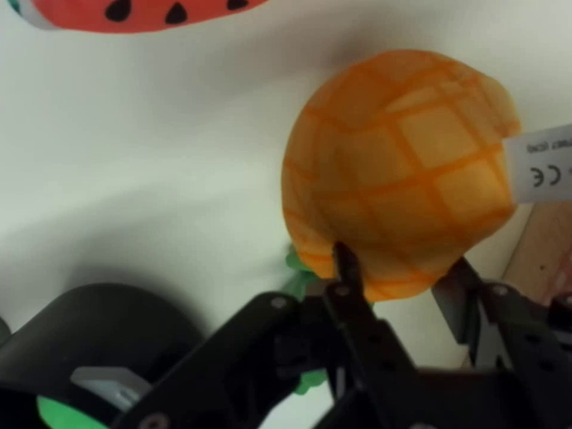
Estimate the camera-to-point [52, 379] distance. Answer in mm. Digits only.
174
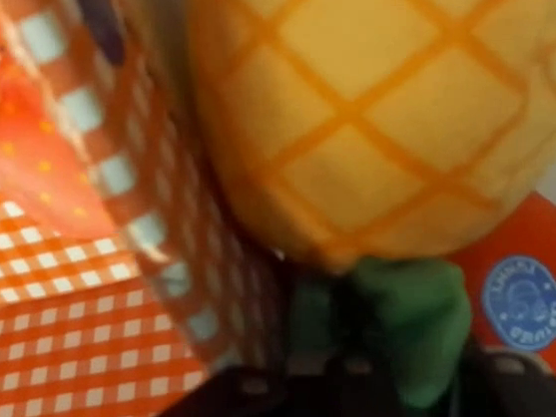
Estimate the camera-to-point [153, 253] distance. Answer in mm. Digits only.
108
